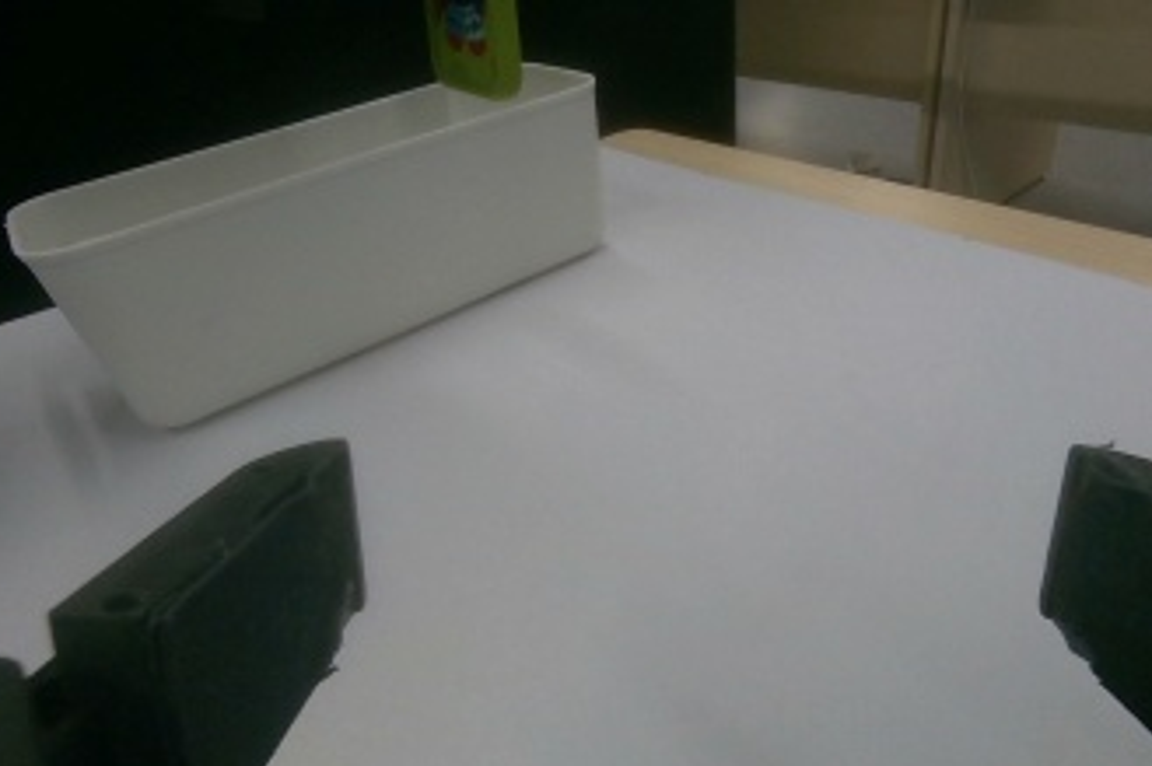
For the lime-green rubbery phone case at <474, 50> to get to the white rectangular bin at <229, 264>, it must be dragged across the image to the left.
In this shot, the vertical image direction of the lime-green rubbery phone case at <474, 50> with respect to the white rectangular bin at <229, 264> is up.
